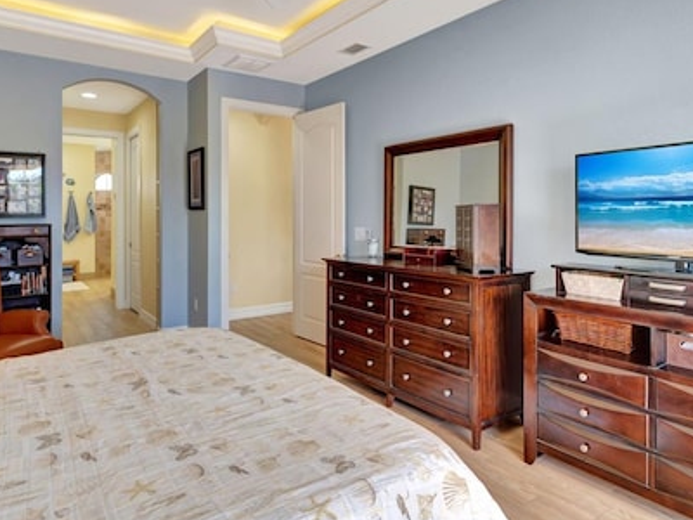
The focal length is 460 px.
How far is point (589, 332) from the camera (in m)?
2.219
